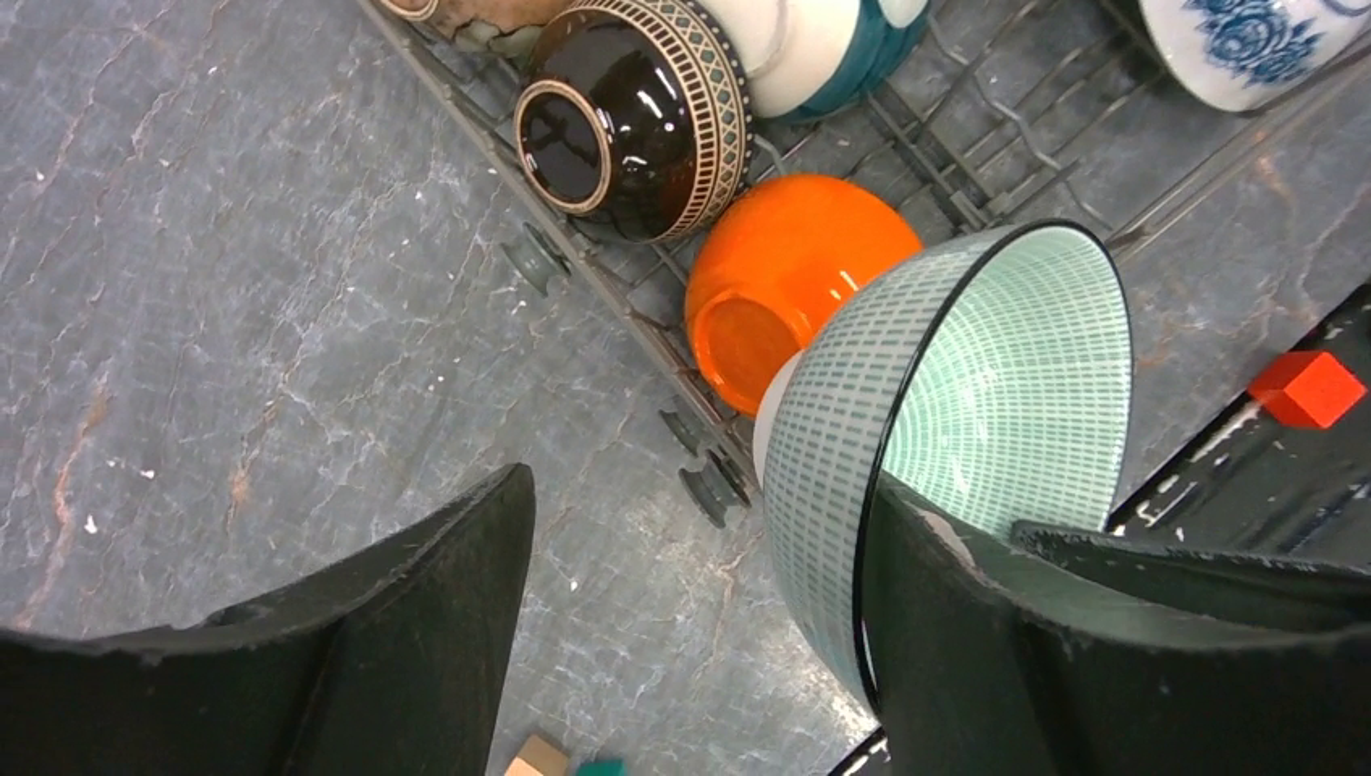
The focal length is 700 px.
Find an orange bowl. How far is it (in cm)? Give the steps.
Position in the image: (791, 274)
Edge pixels: (695, 358), (864, 189)
Apparent size = sqrt((864 - 695)^2 + (358 - 189)^2) = 239 px
Real size ≈ 9.4 cm
Depth = focal length * real size / apparent size = 700 * 9.4 / 239 = 27.5 cm
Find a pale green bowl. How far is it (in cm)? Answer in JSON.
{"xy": [970, 372], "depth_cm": 17.8}
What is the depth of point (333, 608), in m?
0.07
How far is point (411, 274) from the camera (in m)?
0.38
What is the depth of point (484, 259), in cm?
37.5
